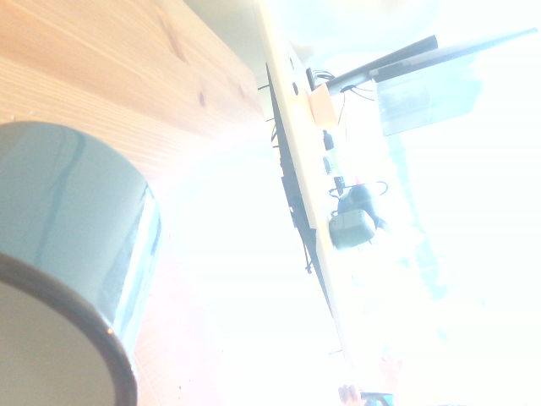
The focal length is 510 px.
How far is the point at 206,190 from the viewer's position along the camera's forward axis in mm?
479

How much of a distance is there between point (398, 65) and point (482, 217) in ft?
5.023

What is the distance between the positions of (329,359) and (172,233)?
49.9 cm

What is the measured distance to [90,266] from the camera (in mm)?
130

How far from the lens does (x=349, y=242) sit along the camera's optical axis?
41.08 inches

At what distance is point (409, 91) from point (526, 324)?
171.3 centimetres

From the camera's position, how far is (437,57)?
1253mm

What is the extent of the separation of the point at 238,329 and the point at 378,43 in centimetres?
141.5

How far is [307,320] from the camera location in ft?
2.401

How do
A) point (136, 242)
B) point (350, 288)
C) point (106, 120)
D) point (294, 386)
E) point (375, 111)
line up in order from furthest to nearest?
1. point (375, 111)
2. point (350, 288)
3. point (294, 386)
4. point (106, 120)
5. point (136, 242)

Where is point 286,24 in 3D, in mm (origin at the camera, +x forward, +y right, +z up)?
(1367, 51, 496)

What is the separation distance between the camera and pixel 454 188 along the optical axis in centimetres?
250.6

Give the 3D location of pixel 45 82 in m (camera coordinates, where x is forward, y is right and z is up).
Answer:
(0.283, -0.122, 0.070)

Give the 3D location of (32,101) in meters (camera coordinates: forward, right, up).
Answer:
(0.267, -0.122, 0.056)

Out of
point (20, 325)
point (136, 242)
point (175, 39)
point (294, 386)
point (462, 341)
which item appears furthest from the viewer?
point (462, 341)

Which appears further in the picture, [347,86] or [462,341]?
[462,341]

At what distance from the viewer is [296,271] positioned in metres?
0.748

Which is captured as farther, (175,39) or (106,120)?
(175,39)

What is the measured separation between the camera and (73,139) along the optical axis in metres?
0.166

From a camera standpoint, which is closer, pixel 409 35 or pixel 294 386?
pixel 294 386

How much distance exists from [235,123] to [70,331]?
54.3 cm

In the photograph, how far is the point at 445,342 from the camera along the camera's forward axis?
2773 mm

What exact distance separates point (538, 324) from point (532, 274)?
0.296 metres
